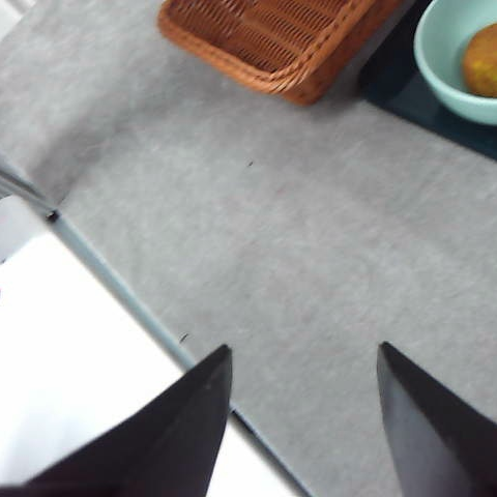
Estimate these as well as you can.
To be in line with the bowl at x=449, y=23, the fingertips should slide 10.5 centimeters to the right.
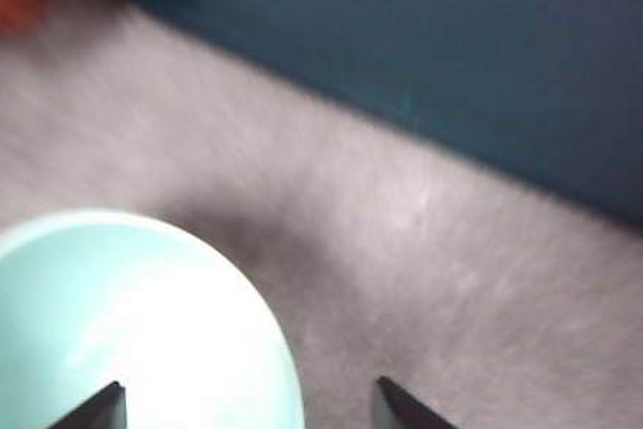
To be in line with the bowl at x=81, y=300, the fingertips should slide 5.7 centimeters to the left.
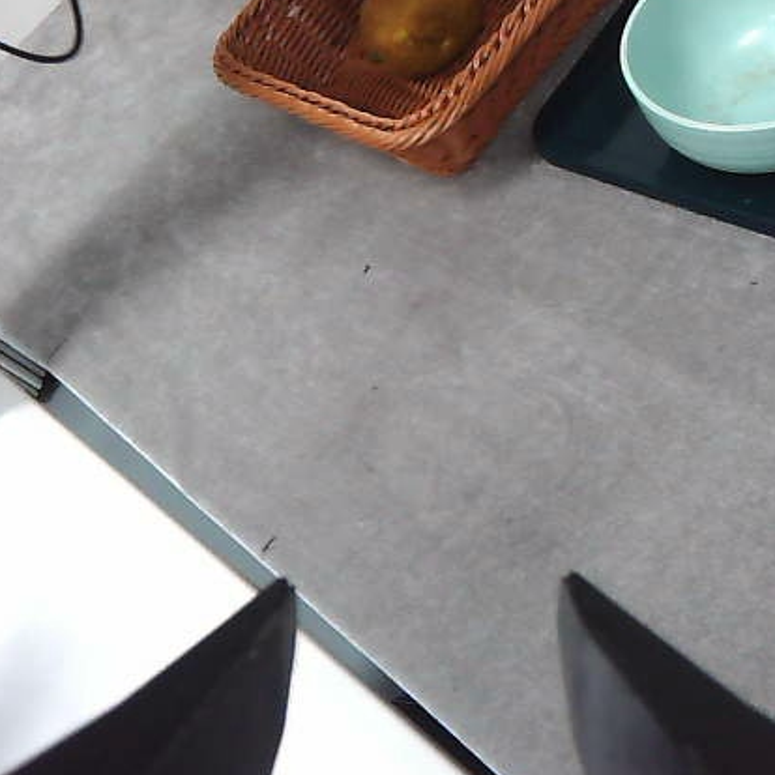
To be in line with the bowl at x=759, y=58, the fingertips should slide 16.1 centimeters to the right.
